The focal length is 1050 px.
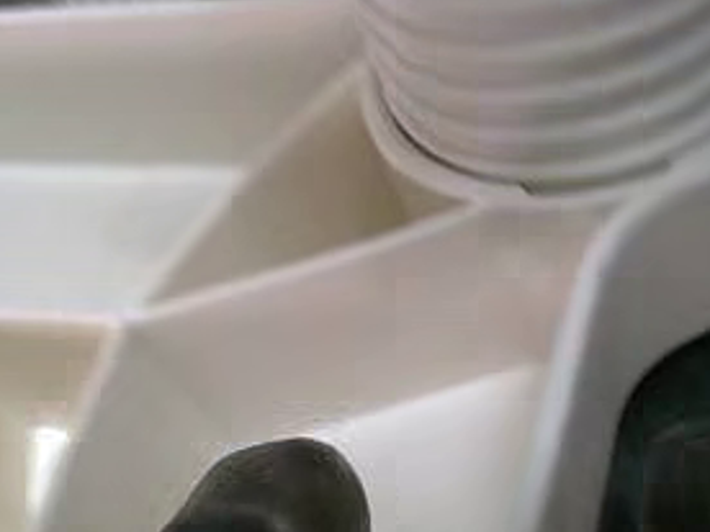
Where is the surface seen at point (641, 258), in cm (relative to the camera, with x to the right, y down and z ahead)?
(3.1, -0.1, 11.4)

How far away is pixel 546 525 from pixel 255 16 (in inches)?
3.06

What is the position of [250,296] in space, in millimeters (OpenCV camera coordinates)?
(-12, 4, 122)

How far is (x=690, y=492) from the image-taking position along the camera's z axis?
0.09 meters

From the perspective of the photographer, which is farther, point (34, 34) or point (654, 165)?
point (34, 34)

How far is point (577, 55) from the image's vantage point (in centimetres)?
10.3

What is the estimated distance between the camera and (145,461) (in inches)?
4.88

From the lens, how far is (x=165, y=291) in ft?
0.42

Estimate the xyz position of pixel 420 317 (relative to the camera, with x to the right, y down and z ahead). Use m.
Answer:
(0.008, 0.006, 0.122)

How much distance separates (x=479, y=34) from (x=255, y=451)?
0.05 m

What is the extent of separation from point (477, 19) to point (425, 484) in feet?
0.17

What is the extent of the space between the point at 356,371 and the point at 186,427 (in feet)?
0.07

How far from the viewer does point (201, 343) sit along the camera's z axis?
125mm

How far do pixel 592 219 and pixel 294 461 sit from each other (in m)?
0.04

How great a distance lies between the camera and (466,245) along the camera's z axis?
117mm

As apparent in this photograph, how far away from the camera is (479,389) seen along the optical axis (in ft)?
0.41

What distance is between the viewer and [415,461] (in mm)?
123

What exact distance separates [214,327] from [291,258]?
14 mm

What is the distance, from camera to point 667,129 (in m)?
0.11
